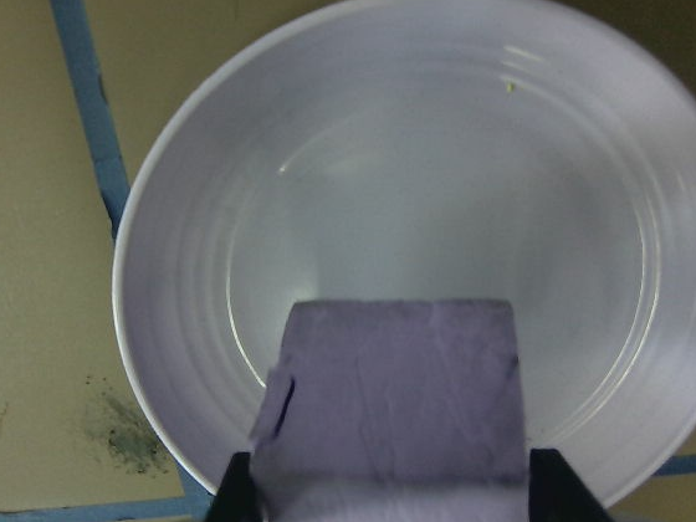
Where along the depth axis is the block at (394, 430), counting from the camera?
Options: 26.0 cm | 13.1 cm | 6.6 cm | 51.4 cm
13.1 cm
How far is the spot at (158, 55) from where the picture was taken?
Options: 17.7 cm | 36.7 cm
17.7 cm
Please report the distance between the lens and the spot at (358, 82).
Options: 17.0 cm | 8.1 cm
17.0 cm
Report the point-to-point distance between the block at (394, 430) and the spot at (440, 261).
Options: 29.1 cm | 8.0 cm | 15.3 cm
8.0 cm
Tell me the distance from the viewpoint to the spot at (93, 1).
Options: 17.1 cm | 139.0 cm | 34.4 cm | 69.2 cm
17.1 cm
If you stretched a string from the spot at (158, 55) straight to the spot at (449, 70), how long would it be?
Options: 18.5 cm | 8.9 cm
8.9 cm
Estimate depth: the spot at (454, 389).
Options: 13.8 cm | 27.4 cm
13.8 cm
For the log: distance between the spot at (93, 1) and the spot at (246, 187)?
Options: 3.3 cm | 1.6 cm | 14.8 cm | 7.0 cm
7.0 cm
